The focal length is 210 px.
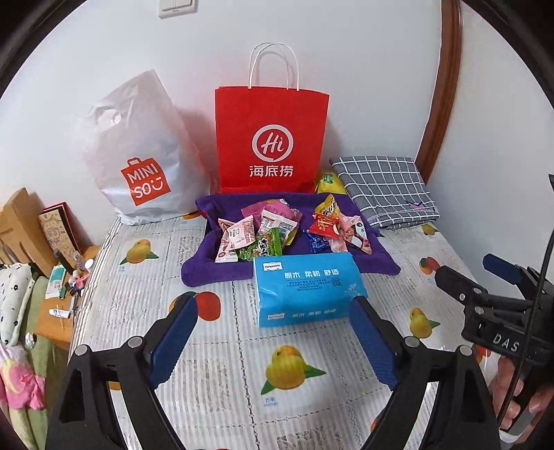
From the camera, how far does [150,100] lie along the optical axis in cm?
25.2

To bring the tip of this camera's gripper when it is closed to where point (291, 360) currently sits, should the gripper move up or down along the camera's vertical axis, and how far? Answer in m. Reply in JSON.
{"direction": "down", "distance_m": 0.125}

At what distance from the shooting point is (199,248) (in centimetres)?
34.2

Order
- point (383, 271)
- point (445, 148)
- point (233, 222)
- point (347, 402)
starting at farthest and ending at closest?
point (445, 148) → point (233, 222) → point (383, 271) → point (347, 402)

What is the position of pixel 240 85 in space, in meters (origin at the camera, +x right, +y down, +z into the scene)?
(-0.074, -0.356, 0.391)

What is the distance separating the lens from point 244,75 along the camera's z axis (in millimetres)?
375

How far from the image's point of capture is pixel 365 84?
16.66 inches

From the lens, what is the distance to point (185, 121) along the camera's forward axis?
1.382 feet

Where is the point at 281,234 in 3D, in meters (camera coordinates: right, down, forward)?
(0.015, -0.011, 0.379)

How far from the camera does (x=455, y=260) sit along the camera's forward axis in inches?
15.99

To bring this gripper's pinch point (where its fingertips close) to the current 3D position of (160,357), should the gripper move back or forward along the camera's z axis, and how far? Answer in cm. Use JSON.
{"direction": "back", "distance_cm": 6.5}

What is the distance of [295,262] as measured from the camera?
0.303 meters

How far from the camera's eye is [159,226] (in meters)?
0.428

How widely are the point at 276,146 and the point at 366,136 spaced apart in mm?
322

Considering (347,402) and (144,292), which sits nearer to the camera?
(347,402)

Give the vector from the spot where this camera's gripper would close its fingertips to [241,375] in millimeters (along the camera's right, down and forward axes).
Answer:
(-39, 137, 100)

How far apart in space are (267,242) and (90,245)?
2.348 feet

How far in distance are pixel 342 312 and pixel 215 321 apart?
185mm

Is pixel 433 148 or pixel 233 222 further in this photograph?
pixel 433 148

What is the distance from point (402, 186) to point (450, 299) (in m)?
0.372

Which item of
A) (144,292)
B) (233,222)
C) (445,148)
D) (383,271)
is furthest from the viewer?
(445,148)

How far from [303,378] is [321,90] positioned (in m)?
0.595

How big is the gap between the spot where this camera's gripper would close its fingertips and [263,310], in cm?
13.4

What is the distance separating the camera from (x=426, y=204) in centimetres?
53.2

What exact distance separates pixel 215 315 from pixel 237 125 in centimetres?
34.0

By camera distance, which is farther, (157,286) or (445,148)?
(445,148)

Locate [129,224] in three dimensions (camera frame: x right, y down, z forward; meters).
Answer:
(-0.336, -0.039, 0.417)
